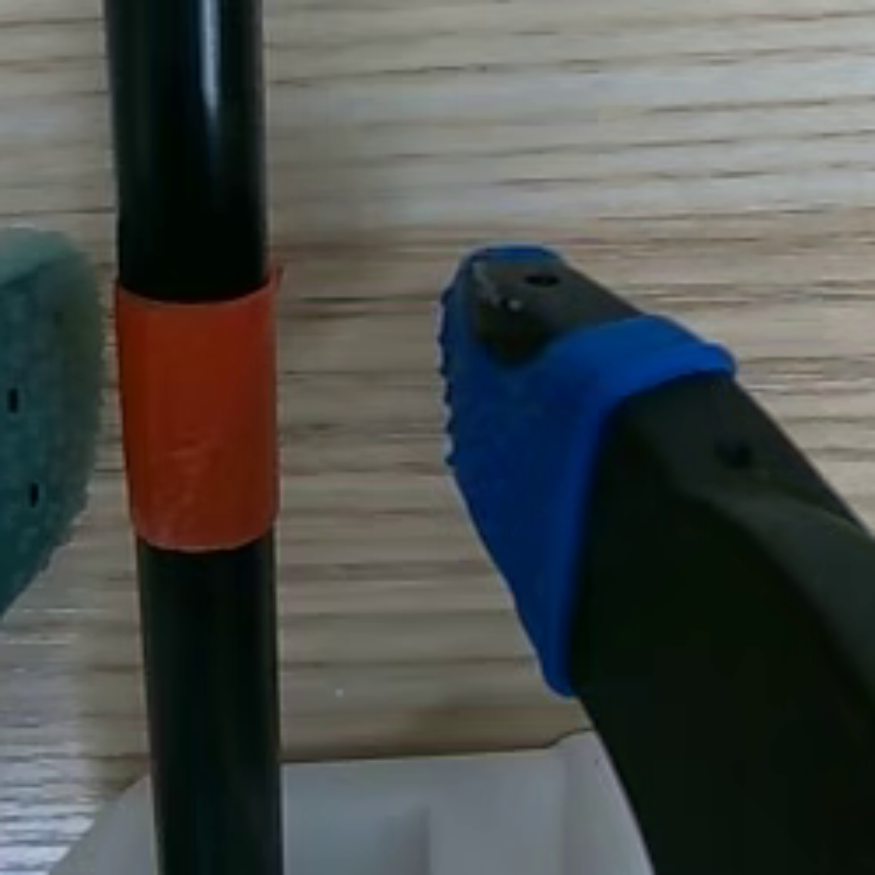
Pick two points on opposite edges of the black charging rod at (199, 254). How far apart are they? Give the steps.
Actual span ~ 1.1 cm
Endpoints: (118, 257), (269, 252)
Apparent span = sqrt((269 - 118)**2 + (257 - 252)**2) = 151 px
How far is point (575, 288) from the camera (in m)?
0.098
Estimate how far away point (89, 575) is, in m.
0.152
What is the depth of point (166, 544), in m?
0.100
